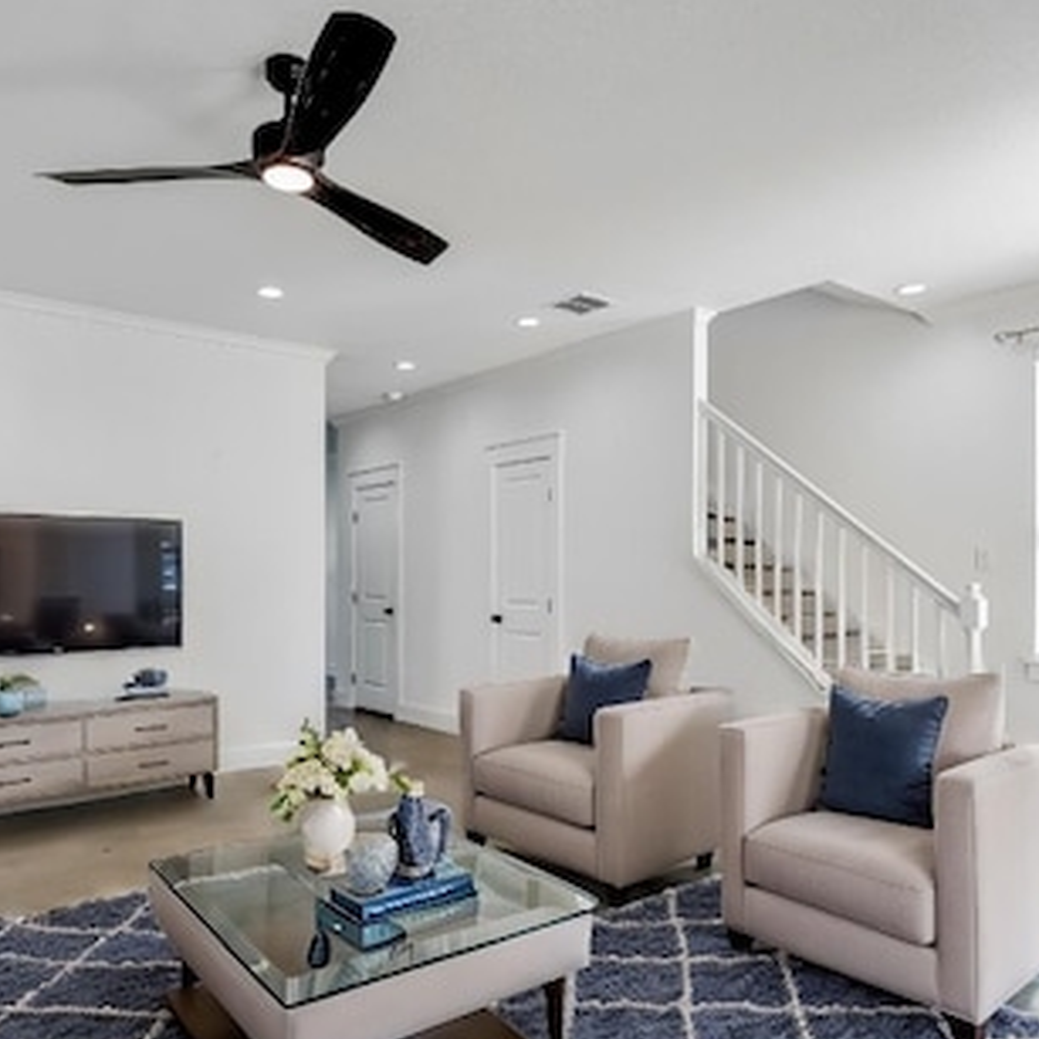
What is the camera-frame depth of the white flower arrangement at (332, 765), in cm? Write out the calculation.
Edges: (271, 810), (411, 779)
Physical size across the line of sight ~ 37.9 cm
Size in pixels = sqrt((411 - 271)**2 + (810 - 779)**2) = 143 px
Focal length ~ 930 px
Depth = focal length * physical size / size in pixels = 930 * 37.9 / 143 = 246.5 cm
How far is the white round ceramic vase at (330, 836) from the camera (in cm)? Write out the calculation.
Edges: (325, 797), (325, 875)
Physical size across the line of sight ~ 20.8 cm
Size in pixels = 875 - 797 = 78 px
Depth = focal length * physical size / size in pixels = 930 * 20.8 / 78 = 248.0 cm
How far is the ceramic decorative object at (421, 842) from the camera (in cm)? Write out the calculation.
Edges: (419, 795), (419, 878)
Physical size across the line of sight ~ 20.6 cm
Size in pixels = 878 - 795 = 83 px
Depth = focal length * physical size / size in pixels = 930 * 20.6 / 83 = 230.8 cm
